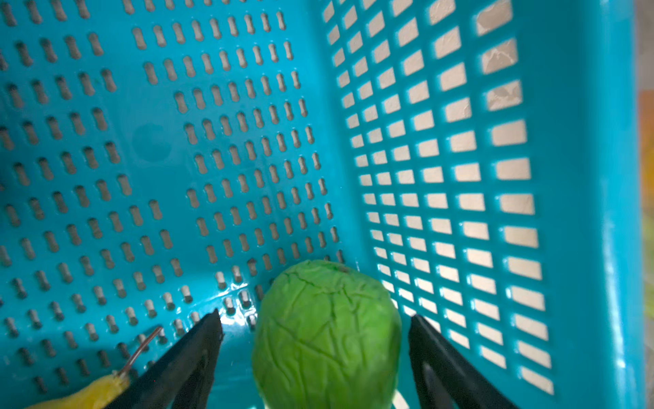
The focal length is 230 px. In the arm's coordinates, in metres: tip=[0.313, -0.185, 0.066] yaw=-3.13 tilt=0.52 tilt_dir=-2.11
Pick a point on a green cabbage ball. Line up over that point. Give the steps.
Green cabbage ball: pixel (326, 336)
Spot straight below the gripper: (312, 329)
Offset right in the picture: about 0.001 m
Offset up in the picture: about 0.004 m
Picture right, in the arm's axes = (cos(yaw), sin(yaw)) = (cos(-3.13), sin(-3.13)) = (-1.000, -0.012)
Picture up, in the arm's axes = (-sin(yaw), cos(yaw)) = (0.012, -1.000)
Move = offset right * picture right + offset up * picture up = 0.001 * (-1.000, -0.012) + 0.004 * (0.012, -1.000) = (-0.001, -0.004) m
Target = tip + move = (0.313, -0.185) + (-0.001, -0.004) = (0.312, -0.189) m
Length of the move = sqrt((-0.001)^2 + (-0.004)^2) = 0.004 m
Lined up before the move (within 0.02 m)? 0.004 < 0.02, so yes
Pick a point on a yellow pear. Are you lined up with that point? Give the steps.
Yellow pear: pixel (92, 389)
Spot straight below the gripper: (312, 329)
Offset right in the picture: about -0.093 m
Offset up in the picture: about -0.031 m
Picture right, in the arm's axes = (cos(yaw), sin(yaw)) = (cos(-3.13), sin(-3.13)) = (-1.000, -0.012)
Picture up, in the arm's axes = (-sin(yaw), cos(yaw)) = (0.012, -1.000)
Move = offset right * picture right + offset up * picture up = -0.093 * (-1.000, -0.012) + (-0.031) * (0.012, -1.000) = (0.093, 0.032) m
Target = tip + move = (0.313, -0.185) + (0.093, 0.032) = (0.406, -0.153) m
Length of the move = sqrt(0.093^2 + 0.032^2) = 0.098 m
Lined up (within 0.02 m)? 0.098 >= 0.02, so no
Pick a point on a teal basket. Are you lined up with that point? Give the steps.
Teal basket: pixel (573, 178)
Spot straight below the gripper: (312, 329)
Offset right in the picture: about 0.058 m
Offset up in the picture: about 0.056 m
Picture right, in the arm's axes = (cos(yaw), sin(yaw)) = (cos(-3.13), sin(-3.13)) = (-1.000, -0.012)
Picture up, in the arm's axes = (-sin(yaw), cos(yaw)) = (0.012, -1.000)
Move = offset right * picture right + offset up * picture up = 0.058 * (-1.000, -0.012) + 0.056 * (0.012, -1.000) = (-0.057, -0.057) m
Target = tip + move = (0.313, -0.185) + (-0.057, -0.057) = (0.256, -0.242) m
Length of the move = sqrt((-0.057)^2 + (-0.057)^2) = 0.081 m
Lined up (within 0.02 m)? 0.081 >= 0.02, so no
